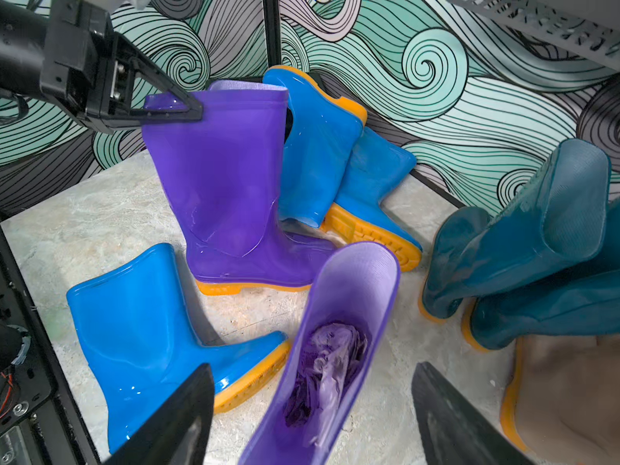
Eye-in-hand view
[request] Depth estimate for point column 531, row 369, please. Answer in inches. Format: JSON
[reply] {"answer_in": 14.8}
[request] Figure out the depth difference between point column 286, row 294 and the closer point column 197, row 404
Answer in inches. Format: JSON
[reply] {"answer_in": 14.6}
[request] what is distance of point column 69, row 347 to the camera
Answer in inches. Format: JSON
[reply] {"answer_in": 15.4}
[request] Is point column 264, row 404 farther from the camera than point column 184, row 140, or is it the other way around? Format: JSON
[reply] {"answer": "point column 264, row 404"}
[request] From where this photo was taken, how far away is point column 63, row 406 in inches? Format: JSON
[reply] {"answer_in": 14.0}
